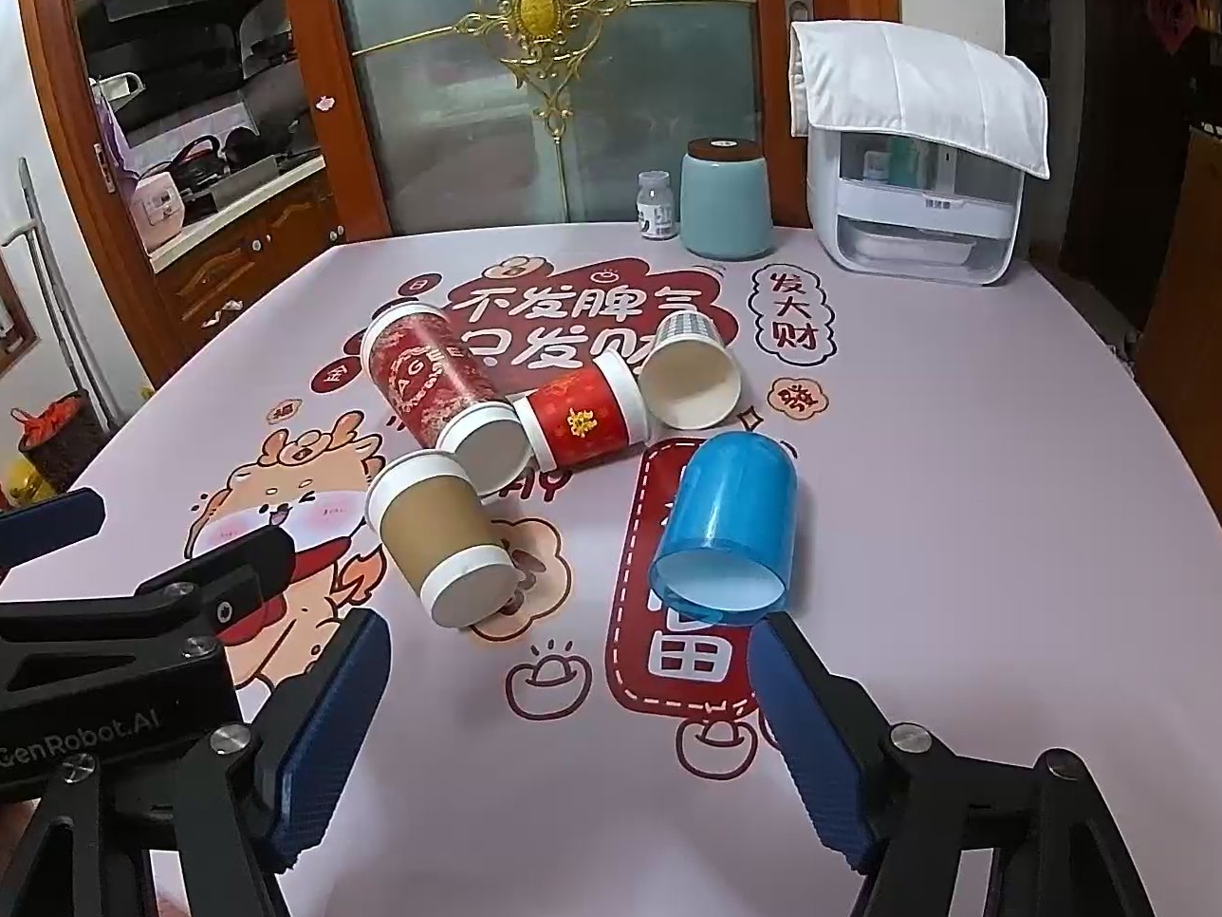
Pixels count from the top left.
Report the depth value at the small red cup near (587, 416).
37.3 cm
Can you tell how far the blue cup near (724, 557) is from the camera?
27.7 cm
Now find how far the brown paper cup near (429, 518) is from the blue cup near (724, 557).
15.5 cm
